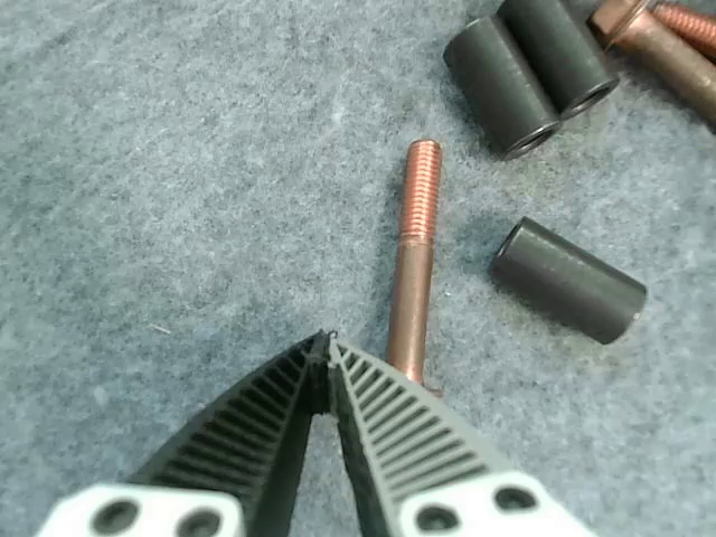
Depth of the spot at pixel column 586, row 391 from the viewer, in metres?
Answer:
0.132 m
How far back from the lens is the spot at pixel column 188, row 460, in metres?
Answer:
0.083 m
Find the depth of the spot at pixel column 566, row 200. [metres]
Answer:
0.137 m
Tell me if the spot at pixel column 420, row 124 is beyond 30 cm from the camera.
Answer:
nope
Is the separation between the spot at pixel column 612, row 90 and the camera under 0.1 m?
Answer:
nope
